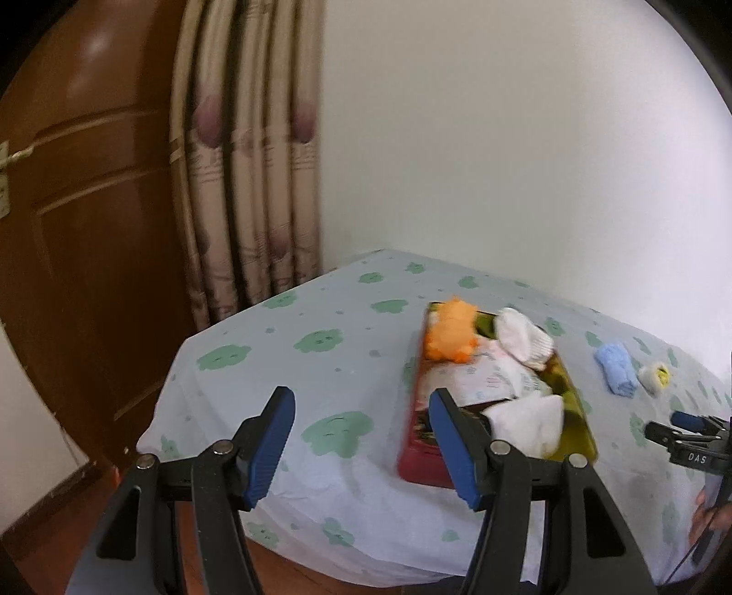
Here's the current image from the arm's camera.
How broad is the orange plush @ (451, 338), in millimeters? Roughly 50 mm.
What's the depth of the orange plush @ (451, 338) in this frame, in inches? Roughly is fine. Depth: 11 in.
